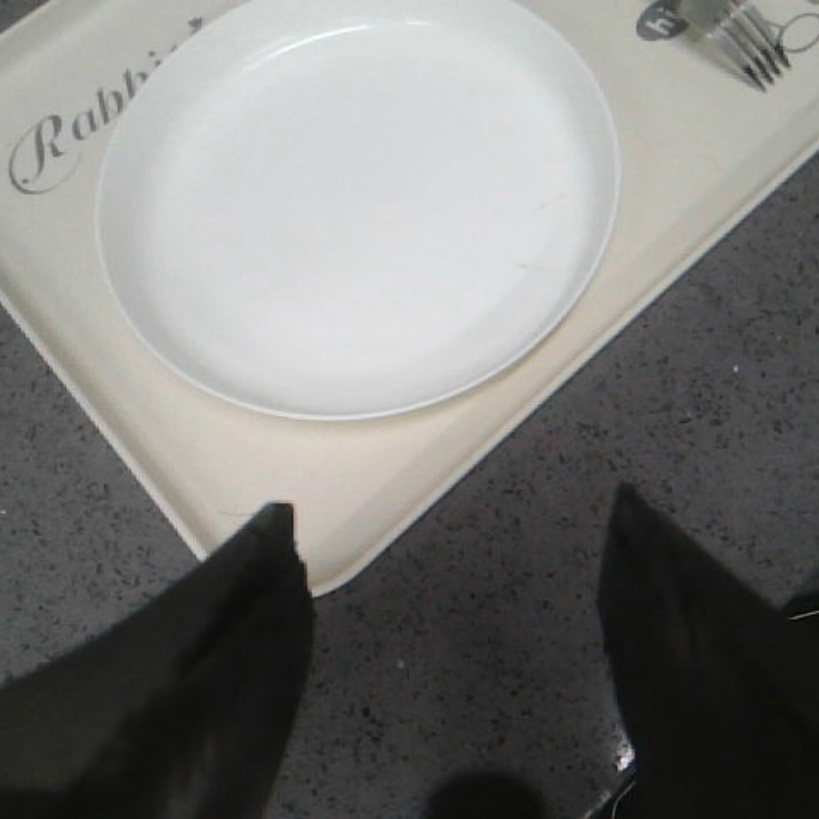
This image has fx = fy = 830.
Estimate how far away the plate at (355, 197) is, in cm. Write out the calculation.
Actual size ≈ 18.3 cm
Edge pixels: (98, 209), (615, 209)
Apparent size = 615 - 98 = 517 px
Distance = focal length · actual size / apparent size = 830 · 18.3 / 517 = 29.4 cm
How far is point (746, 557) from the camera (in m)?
0.26
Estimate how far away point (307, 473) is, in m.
0.28
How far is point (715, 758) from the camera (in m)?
0.08
